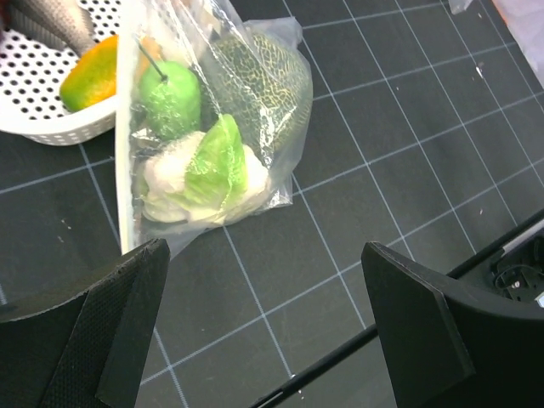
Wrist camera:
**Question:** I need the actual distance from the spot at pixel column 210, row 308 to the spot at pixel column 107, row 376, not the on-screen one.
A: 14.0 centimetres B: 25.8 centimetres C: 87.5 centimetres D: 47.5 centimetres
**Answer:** B: 25.8 centimetres

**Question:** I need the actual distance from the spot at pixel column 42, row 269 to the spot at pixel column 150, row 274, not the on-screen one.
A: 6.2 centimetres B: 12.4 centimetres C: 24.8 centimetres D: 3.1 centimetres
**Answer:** C: 24.8 centimetres

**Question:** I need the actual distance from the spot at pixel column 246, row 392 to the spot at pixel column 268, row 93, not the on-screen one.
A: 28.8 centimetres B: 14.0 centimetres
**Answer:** A: 28.8 centimetres

